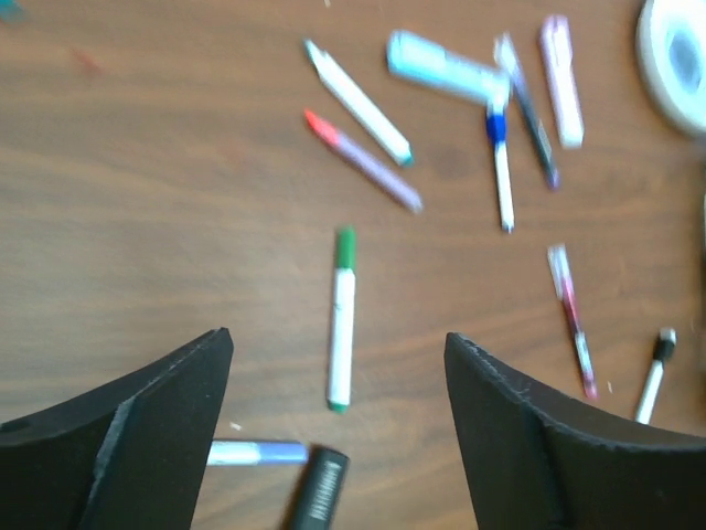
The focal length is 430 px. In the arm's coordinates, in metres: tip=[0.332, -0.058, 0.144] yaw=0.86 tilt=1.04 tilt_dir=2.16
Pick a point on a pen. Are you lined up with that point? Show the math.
Pen: at (342, 144)
Going straight down, the gripper lands at: (254, 335)
Error right in the picture: about 0.055 m
Error up in the picture: about 0.133 m
Picture right, in the arm's axes = (cos(yaw), sin(yaw)) = (cos(0.86), sin(0.86)) = (0.652, 0.758)
Picture up, in the arm's axes = (-sin(yaw), cos(yaw)) = (-0.758, 0.652)
Move = error right * picture right + error up * picture up = 0.055 * (0.652, 0.758) + 0.133 * (-0.758, 0.652) = (-0.065, 0.128) m
New position = tip + move = (0.332, -0.058) + (-0.065, 0.128) = (0.267, 0.070) m
Distance to move = sqrt((-0.065)^2 + 0.128^2) = 0.144 m
Lined up (within 0.02 m)? 0.144 >= 0.02, so no
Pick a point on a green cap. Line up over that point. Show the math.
Green cap: at (346, 234)
Going straight down, the gripper lands at: (254, 335)
Error right in the picture: about 0.059 m
Error up in the picture: about 0.068 m
Picture right, in the arm's axes = (cos(yaw), sin(yaw)) = (cos(0.86), sin(0.86)) = (0.652, 0.758)
Picture up, in the arm's axes = (-sin(yaw), cos(yaw)) = (-0.758, 0.652)
Move = error right * picture right + error up * picture up = 0.059 * (0.652, 0.758) + 0.068 * (-0.758, 0.652) = (-0.013, 0.089) m
New position = tip + move = (0.332, -0.058) + (-0.013, 0.089) = (0.319, 0.031) m
Distance to move = sqrt((-0.013)^2 + 0.089^2) = 0.090 m
Lined up before the move (within 0.02 m)? 0.090 >= 0.02, so no
